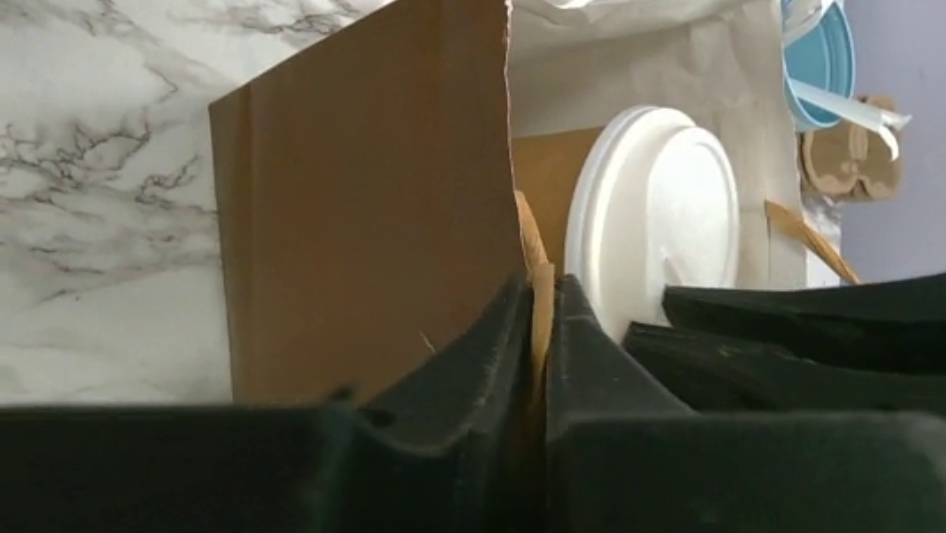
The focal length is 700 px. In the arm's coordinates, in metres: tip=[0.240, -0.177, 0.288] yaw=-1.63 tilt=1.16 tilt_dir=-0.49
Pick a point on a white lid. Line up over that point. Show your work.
White lid: pixel (652, 217)
Where the gripper would land: (184, 285)
Offset right in the picture ≈ 0.052 m
Offset up in the picture ≈ 0.019 m
Picture right, in the arm's axes = (cos(yaw), sin(yaw)) = (cos(-1.63), sin(-1.63)) = (-0.059, -0.998)
Picture up, in the arm's axes = (-sin(yaw), cos(yaw)) = (0.998, -0.059)
Move = offset right × picture right + offset up × picture up = 0.052 × (-0.059, -0.998) + 0.019 × (0.998, -0.059) = (0.016, -0.053) m
New position = tip + move = (0.240, -0.177) + (0.016, -0.053) = (0.256, -0.230) m
Distance to move = √(0.016² + (-0.053)²) = 0.055 m
Lined up already (within 0.02 m)? 0.055 ≥ 0.02, so no
